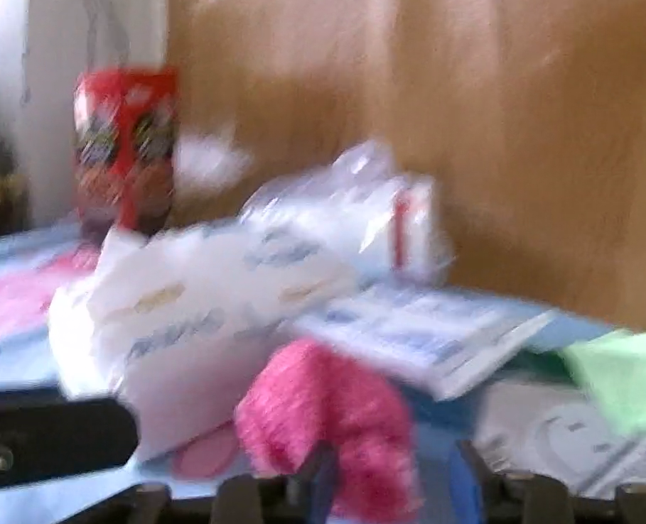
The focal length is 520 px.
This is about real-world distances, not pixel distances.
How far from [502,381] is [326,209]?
236 mm

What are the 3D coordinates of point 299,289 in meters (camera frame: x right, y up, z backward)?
(-0.012, -0.013, -0.260)

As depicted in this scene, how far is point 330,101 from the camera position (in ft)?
1.714

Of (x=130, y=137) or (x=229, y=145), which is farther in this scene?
(x=229, y=145)

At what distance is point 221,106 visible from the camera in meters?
0.615

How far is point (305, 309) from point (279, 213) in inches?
6.76

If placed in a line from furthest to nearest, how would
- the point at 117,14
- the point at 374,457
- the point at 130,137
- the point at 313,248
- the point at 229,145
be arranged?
the point at 117,14, the point at 229,145, the point at 130,137, the point at 313,248, the point at 374,457

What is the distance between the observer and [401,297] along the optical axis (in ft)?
0.817

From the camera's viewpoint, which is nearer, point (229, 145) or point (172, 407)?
point (172, 407)

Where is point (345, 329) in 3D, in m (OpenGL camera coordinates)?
(0.010, -0.029, -0.226)

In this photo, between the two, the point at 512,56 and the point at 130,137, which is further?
the point at 130,137

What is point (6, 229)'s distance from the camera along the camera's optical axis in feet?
2.246

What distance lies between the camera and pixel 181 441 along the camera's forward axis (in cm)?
21.3

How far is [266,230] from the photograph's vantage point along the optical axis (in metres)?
0.275

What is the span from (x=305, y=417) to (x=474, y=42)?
0.370 m

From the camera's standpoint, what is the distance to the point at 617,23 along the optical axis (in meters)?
0.330

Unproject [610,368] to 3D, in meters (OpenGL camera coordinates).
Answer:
(0.116, -0.042, -0.189)

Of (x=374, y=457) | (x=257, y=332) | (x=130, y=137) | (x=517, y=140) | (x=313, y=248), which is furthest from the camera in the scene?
(x=130, y=137)

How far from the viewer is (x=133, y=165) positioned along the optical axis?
1.666ft

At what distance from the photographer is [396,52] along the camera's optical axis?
0.461 m

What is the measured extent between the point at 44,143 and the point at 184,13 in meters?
0.289

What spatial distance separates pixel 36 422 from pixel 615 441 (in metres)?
0.174
